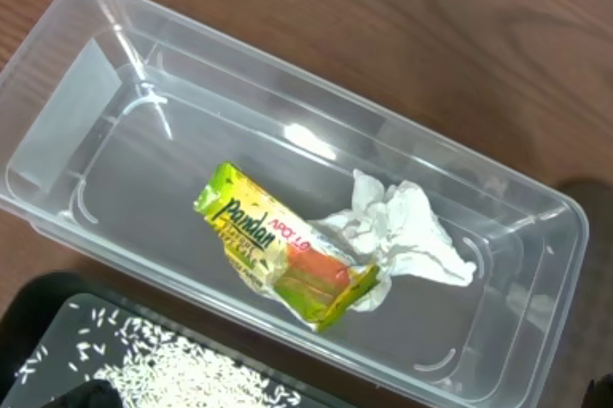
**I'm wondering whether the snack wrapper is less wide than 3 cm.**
no

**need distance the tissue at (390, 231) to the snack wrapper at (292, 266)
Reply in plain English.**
Roughly 6.8 cm in a straight line.

